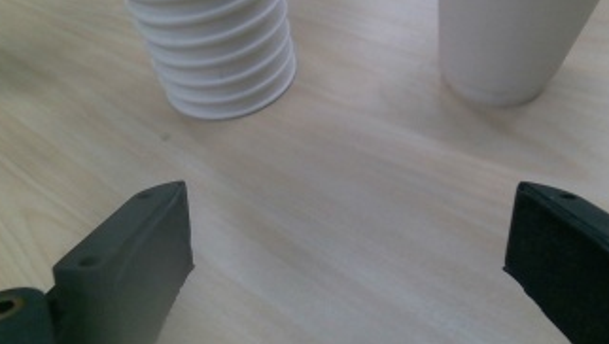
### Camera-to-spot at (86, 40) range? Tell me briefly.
Roughly 33.0 centimeters from the viewpoint.

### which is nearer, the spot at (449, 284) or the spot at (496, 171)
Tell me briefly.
the spot at (449, 284)

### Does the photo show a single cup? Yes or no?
yes

